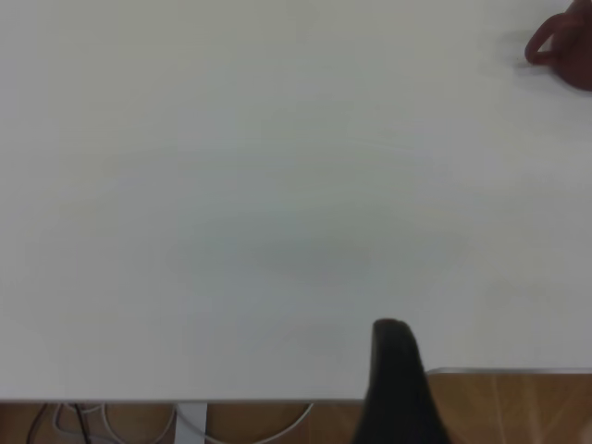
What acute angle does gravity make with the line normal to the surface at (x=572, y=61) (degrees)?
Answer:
86
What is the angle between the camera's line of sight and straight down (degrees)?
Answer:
26
